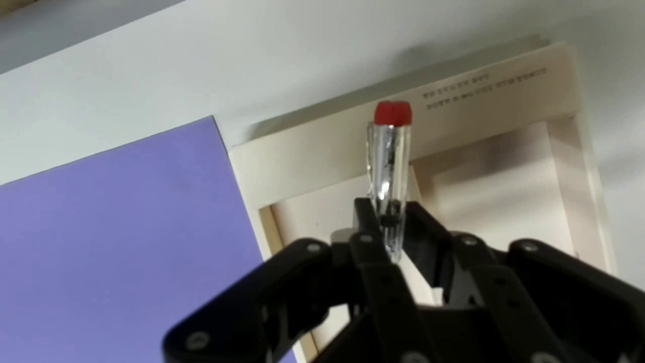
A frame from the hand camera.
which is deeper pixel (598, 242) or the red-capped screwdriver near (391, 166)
pixel (598, 242)
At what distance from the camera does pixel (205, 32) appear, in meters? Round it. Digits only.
0.21
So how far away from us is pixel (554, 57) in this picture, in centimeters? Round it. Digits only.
18
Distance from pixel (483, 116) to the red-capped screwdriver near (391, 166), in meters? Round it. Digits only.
0.07
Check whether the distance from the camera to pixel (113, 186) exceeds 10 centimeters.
yes
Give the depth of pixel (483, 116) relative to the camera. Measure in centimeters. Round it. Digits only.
19
